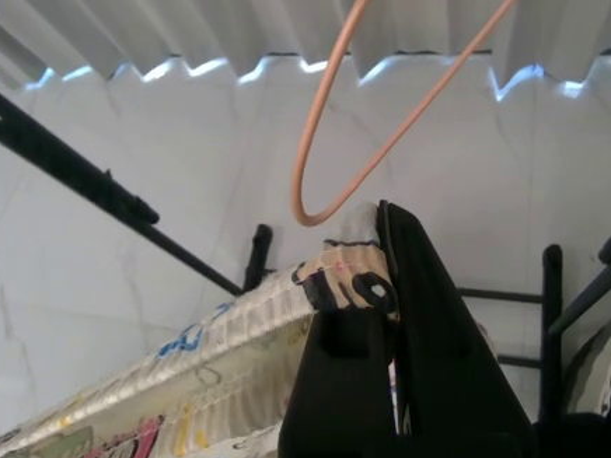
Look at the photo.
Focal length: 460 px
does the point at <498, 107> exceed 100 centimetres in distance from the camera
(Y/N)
Y
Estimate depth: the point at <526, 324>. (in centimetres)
98.9
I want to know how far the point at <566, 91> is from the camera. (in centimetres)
119.9
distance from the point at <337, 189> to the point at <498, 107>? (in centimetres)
50.9
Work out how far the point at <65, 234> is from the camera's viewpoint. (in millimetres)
1468
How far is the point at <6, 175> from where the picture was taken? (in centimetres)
162.2
